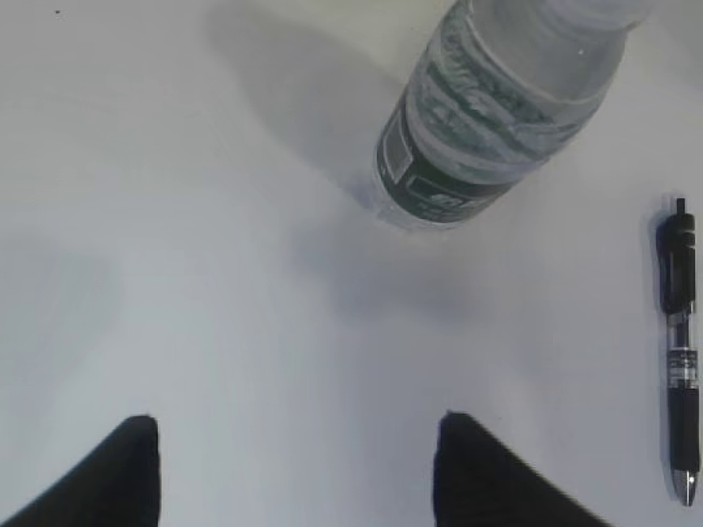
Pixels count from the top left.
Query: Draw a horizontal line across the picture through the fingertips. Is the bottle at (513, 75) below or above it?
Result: Above
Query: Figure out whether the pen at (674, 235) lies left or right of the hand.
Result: Right
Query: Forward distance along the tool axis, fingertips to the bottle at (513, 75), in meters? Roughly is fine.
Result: 0.09 m
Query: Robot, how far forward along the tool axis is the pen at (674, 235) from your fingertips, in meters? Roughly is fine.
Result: 0.19 m
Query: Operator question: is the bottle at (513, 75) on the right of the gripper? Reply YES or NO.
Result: YES
